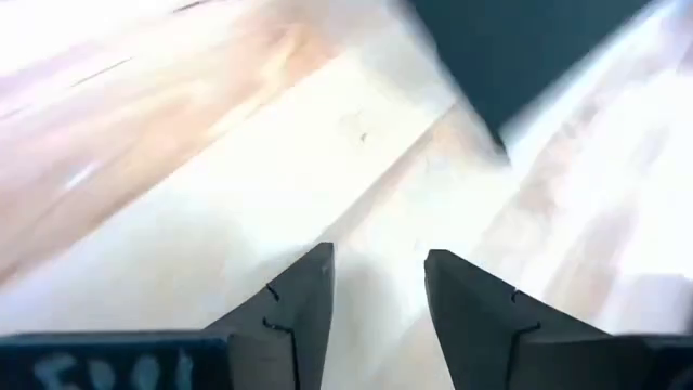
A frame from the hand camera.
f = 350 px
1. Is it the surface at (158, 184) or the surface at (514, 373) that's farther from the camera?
the surface at (158, 184)
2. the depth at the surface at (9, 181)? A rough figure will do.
approx. 0.09 m
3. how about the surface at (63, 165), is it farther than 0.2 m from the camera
nope
